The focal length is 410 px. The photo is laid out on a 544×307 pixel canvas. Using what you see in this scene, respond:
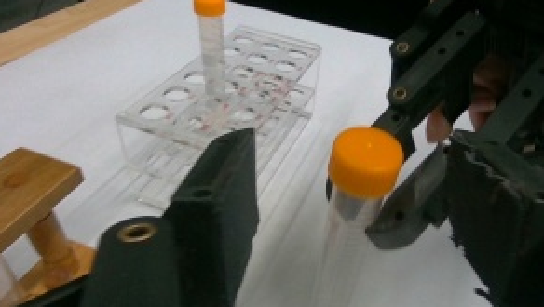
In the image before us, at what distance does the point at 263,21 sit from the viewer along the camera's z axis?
546 mm

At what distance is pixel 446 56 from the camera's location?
6.04 inches

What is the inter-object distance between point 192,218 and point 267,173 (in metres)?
0.244

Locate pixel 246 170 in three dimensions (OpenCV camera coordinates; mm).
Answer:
(-6, 4, 98)

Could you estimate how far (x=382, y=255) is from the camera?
0.265 metres

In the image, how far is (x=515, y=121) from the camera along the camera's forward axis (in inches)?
4.92

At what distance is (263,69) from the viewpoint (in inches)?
12.08

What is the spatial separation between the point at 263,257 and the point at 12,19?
2.120m

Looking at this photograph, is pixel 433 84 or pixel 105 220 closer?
pixel 433 84

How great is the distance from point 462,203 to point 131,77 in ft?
1.277

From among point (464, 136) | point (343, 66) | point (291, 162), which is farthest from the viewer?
point (343, 66)

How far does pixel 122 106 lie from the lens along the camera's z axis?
14.99 inches

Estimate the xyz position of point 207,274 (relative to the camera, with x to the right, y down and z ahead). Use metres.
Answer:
(-0.012, 0.024, 0.082)

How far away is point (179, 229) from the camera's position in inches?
3.11

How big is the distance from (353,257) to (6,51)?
0.498 metres

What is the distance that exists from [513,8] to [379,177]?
96 mm

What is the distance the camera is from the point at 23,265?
25.5cm

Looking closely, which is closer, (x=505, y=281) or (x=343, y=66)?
(x=505, y=281)

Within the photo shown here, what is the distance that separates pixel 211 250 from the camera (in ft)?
0.262

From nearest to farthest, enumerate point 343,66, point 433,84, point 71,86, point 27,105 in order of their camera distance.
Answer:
point 433,84
point 27,105
point 71,86
point 343,66

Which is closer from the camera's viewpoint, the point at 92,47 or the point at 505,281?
the point at 505,281

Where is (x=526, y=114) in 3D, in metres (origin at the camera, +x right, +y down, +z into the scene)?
(0.084, -0.013, 0.125)

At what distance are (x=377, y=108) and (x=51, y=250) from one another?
11.75 inches
